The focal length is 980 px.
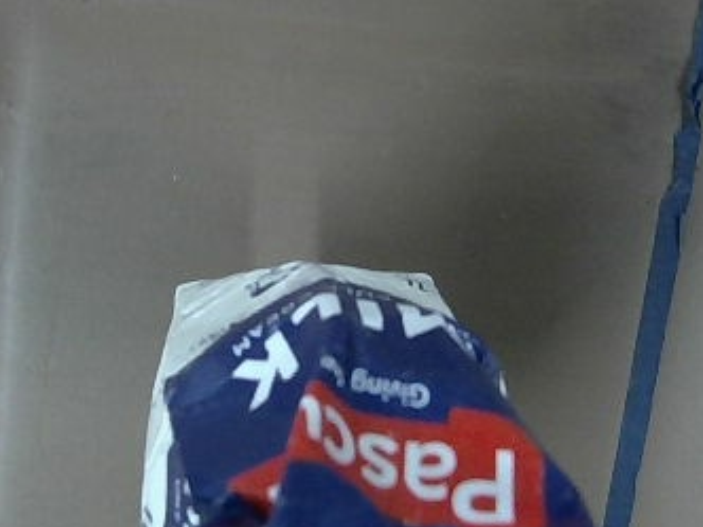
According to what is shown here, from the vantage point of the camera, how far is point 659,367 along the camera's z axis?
1.207 feet

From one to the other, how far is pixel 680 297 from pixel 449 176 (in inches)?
3.75

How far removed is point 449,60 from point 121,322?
0.149m

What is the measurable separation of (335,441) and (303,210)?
0.707 ft

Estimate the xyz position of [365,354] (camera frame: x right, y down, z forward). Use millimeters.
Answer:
(2, 15, 161)

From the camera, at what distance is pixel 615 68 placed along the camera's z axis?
13.78 inches

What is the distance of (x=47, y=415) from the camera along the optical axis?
355mm

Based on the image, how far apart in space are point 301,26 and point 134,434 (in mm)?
159

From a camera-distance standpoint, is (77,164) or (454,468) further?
(77,164)

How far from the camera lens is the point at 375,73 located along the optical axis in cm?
34.4

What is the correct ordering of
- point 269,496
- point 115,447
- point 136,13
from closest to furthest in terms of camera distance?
point 269,496 → point 136,13 → point 115,447

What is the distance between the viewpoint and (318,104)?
13.57 inches

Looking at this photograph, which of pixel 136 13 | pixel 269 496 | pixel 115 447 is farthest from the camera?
pixel 115 447

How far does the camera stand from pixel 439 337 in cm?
17.1

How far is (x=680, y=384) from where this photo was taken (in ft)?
1.212

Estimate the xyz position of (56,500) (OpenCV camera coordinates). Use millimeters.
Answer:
(-110, 88, 360)

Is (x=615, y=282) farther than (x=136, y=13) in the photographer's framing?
Yes

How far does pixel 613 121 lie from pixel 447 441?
23.6cm

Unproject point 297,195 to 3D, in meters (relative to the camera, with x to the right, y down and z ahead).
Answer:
(-0.019, -0.024, 0.349)

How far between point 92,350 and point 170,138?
0.082 metres

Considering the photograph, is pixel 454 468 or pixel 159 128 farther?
pixel 159 128

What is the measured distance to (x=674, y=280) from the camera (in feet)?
1.191

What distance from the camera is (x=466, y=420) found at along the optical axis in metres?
0.148
